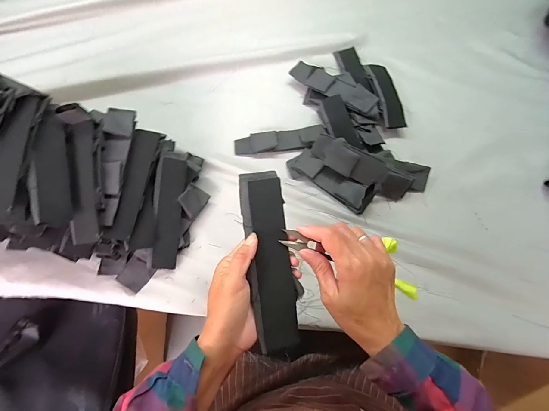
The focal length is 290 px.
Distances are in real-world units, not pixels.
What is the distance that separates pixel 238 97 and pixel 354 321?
1.735 feet

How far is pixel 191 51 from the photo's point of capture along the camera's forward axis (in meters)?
0.78

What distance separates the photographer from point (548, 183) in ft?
1.67

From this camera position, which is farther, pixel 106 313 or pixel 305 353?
pixel 106 313

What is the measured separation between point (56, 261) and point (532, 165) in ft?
2.83

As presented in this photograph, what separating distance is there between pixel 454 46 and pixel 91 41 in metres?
0.93

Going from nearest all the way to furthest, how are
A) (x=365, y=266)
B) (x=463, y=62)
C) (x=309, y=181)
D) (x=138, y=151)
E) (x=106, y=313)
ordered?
1. (x=365, y=266)
2. (x=138, y=151)
3. (x=309, y=181)
4. (x=463, y=62)
5. (x=106, y=313)

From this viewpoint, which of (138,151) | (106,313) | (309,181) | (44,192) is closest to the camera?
(44,192)

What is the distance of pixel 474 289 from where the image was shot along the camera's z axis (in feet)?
1.48

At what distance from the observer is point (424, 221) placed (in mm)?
506

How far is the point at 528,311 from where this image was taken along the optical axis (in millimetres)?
422

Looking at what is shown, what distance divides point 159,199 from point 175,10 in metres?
0.57

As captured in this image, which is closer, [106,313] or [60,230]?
[60,230]

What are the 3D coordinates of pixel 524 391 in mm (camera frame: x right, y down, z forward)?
(409, 304, 472)

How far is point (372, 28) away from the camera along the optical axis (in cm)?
79.5

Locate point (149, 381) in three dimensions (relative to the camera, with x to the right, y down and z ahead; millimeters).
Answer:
(-128, 180, 295)

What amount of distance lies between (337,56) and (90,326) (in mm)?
949

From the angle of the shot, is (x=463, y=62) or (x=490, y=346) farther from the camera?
(x=463, y=62)

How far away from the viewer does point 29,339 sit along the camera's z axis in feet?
2.34

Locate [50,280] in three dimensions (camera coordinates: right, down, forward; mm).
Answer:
(-372, 124, 479)

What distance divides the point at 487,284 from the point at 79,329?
3.120 feet

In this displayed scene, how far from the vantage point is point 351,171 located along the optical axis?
0.51m

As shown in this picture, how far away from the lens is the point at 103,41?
2.458ft
